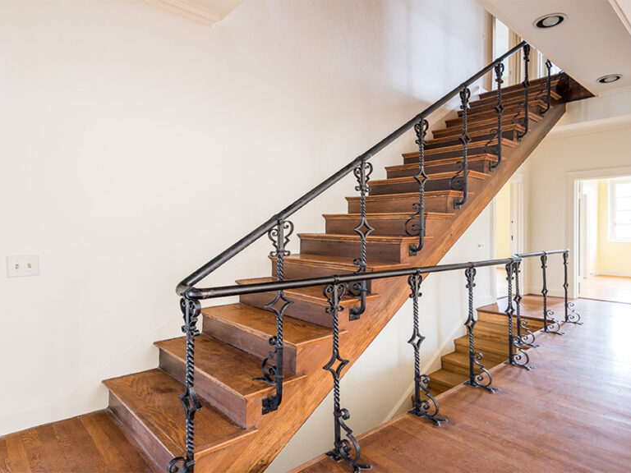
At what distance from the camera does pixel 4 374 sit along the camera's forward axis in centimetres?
225

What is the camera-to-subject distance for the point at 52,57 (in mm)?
2380

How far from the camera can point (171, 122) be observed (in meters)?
2.77

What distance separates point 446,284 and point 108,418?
4.01 m

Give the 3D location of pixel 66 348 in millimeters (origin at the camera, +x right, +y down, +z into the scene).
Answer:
(-1479, 671, 2417)

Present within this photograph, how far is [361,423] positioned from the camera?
402 cm

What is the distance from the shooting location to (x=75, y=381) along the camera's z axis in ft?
7.97

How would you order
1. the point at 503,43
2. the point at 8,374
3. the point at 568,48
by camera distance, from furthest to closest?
the point at 503,43 > the point at 568,48 > the point at 8,374

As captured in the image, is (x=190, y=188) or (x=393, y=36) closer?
(x=190, y=188)

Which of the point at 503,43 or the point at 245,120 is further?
the point at 503,43

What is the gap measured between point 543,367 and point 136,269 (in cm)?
309

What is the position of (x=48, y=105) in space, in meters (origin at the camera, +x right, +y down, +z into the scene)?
(-1.55, -0.77, 2.37)

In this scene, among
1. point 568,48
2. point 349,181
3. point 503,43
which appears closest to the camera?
point 568,48

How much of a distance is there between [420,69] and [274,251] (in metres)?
3.01

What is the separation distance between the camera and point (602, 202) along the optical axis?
28.1 feet

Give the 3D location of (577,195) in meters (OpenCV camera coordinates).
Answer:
(4.18, -0.66, 5.91)

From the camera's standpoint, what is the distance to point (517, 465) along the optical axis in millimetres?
1713

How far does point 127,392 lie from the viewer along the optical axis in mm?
2315

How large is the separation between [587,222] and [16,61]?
31.3ft

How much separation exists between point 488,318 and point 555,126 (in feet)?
8.18

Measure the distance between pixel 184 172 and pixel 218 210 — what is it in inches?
14.2

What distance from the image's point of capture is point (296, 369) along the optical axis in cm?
190

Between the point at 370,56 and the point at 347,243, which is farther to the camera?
the point at 370,56
